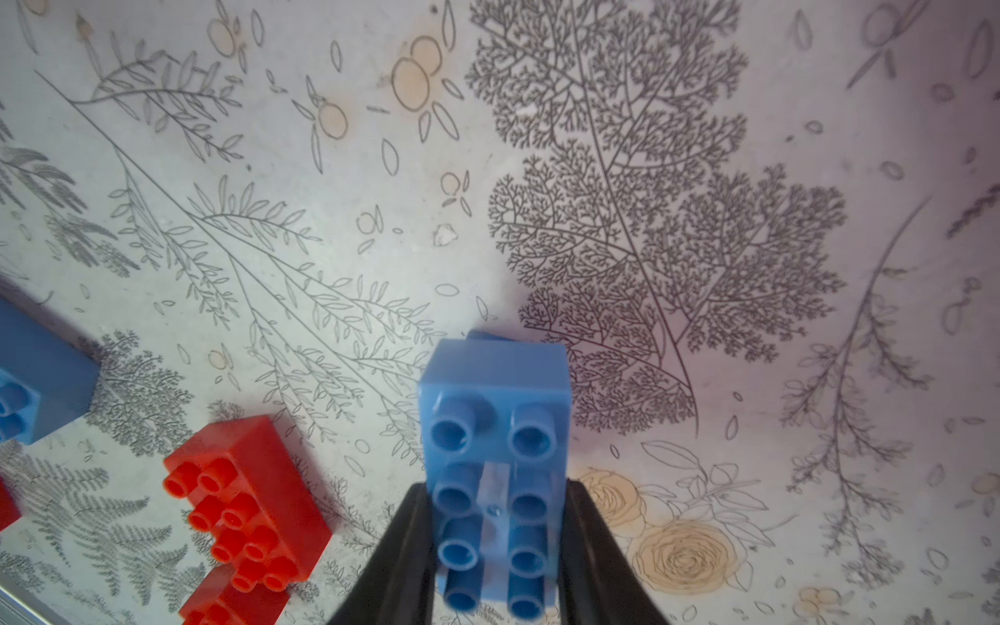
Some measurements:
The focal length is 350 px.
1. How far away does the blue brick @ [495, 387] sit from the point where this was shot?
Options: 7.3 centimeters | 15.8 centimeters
7.3 centimeters
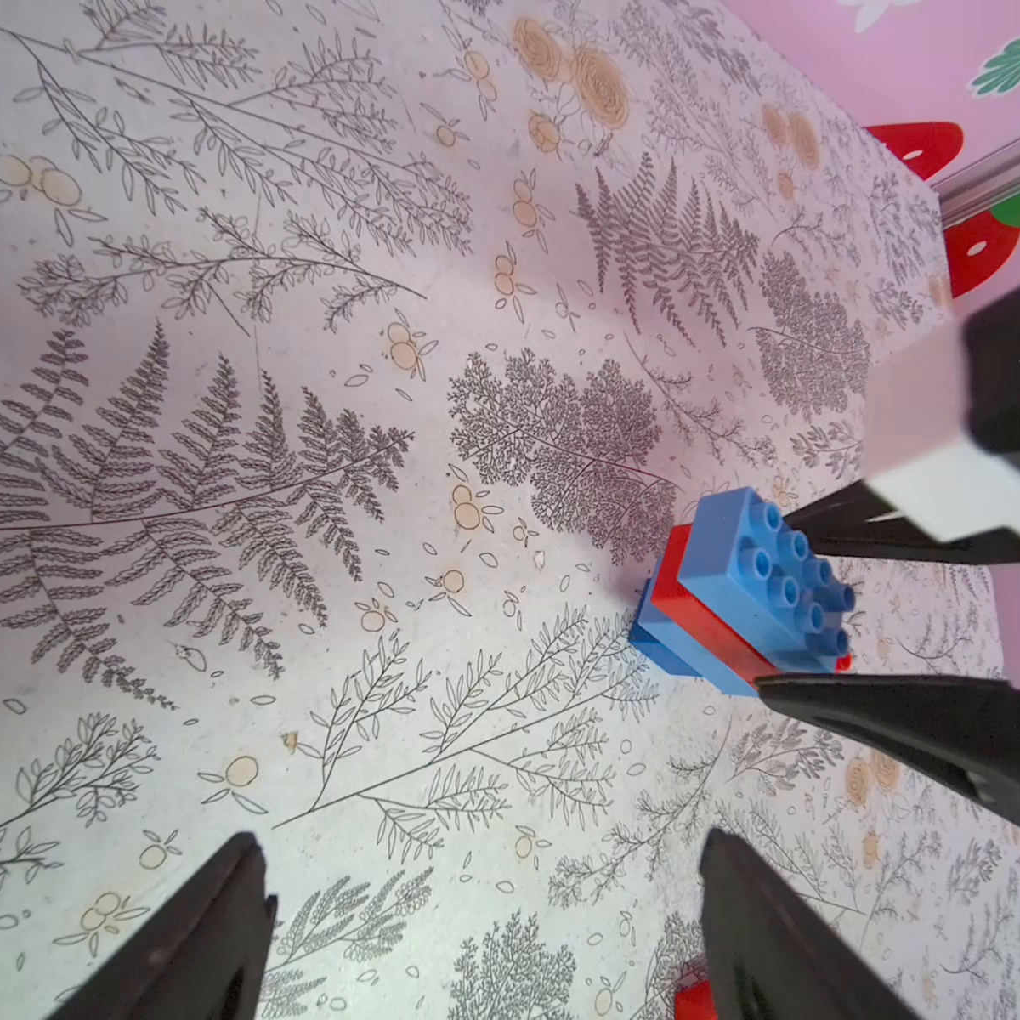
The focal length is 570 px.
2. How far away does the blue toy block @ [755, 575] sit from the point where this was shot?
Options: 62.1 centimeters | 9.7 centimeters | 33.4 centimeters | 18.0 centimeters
18.0 centimeters
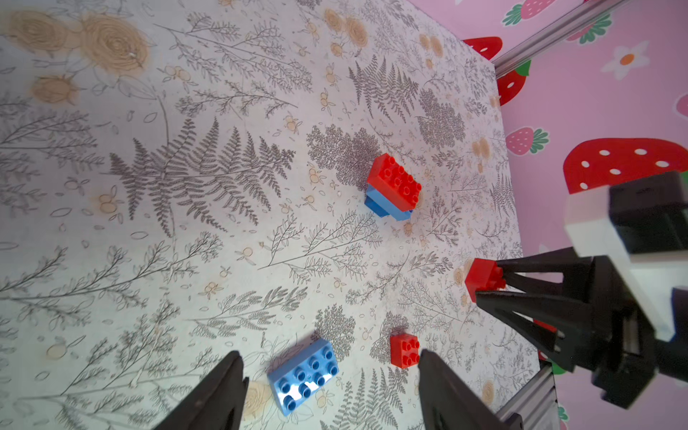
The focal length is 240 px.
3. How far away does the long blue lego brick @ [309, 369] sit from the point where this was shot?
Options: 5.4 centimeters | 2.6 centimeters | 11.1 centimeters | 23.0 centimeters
23.0 centimeters
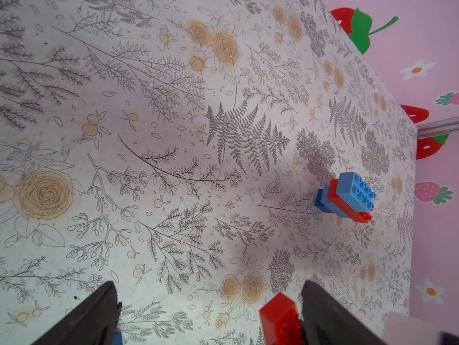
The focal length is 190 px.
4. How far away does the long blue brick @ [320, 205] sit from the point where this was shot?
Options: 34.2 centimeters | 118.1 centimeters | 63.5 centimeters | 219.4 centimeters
34.2 centimeters
